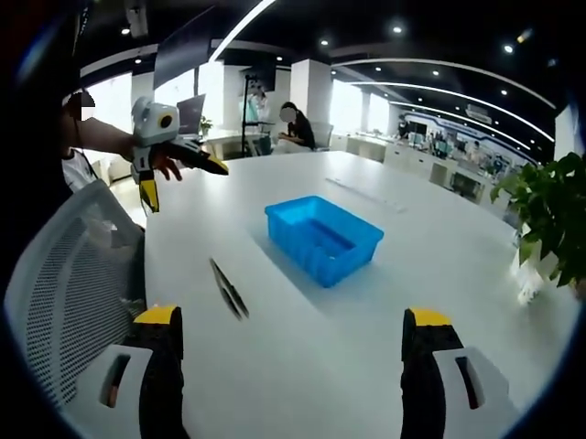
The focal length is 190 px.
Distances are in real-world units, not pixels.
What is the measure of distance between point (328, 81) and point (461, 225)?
446.1 centimetres

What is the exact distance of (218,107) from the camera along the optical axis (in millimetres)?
3025

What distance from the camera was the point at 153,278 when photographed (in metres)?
0.224

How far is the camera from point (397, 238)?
36.1 centimetres

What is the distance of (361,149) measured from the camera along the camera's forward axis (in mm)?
2921

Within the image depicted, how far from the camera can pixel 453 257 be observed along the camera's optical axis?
303 millimetres

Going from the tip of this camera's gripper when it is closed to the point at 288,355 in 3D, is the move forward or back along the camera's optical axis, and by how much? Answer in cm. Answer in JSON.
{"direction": "forward", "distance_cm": 3.7}

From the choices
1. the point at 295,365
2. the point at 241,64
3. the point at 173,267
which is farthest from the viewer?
the point at 241,64

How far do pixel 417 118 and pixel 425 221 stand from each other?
5.577 meters

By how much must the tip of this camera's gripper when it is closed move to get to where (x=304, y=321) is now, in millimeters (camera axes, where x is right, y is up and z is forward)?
(6, -49, 75)

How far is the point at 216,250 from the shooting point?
0.300 m

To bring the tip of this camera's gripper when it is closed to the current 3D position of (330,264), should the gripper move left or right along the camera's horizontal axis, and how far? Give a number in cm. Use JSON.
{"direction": "right", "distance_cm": 3.7}

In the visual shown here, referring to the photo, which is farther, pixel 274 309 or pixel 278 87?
pixel 278 87

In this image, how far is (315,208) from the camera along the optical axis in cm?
38.5

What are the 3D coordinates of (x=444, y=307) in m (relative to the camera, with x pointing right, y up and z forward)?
(0.218, -0.123, 0.201)

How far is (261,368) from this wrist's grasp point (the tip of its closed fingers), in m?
0.088

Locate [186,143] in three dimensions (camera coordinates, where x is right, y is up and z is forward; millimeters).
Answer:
(-183, 135, 268)

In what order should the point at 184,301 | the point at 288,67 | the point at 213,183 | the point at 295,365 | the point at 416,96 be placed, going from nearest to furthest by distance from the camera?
the point at 295,365 < the point at 184,301 < the point at 213,183 < the point at 288,67 < the point at 416,96

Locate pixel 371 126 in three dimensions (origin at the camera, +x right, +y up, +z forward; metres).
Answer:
(2.037, 2.607, 4.457)

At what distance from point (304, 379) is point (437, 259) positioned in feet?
1.057

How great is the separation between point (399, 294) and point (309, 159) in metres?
0.841

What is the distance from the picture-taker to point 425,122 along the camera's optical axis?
390.7 cm

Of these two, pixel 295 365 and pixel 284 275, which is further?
pixel 284 275

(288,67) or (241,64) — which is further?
(288,67)

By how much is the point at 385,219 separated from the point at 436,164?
2494mm

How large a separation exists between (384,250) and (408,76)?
5.018 meters

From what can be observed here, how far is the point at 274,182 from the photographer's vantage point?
60.3 cm
